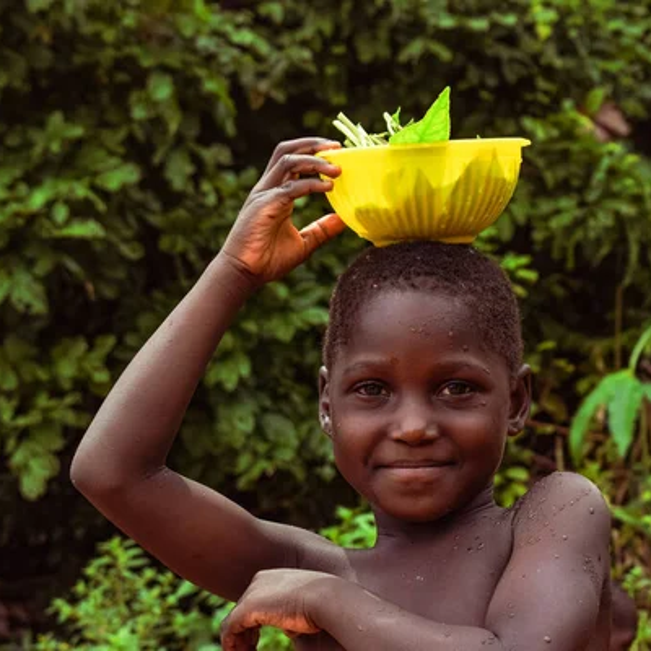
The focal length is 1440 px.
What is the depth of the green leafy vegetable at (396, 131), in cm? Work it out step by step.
Opposite edges: (332, 124), (450, 95)
Physical size ≈ 19.3 cm
Size in pixels = sqrt((450 - 332)^2 + (124 - 95)^2) = 122 px
Distance = focal length * physical size / size in pixels = 1440 * 19.3 / 122 = 227.8 cm
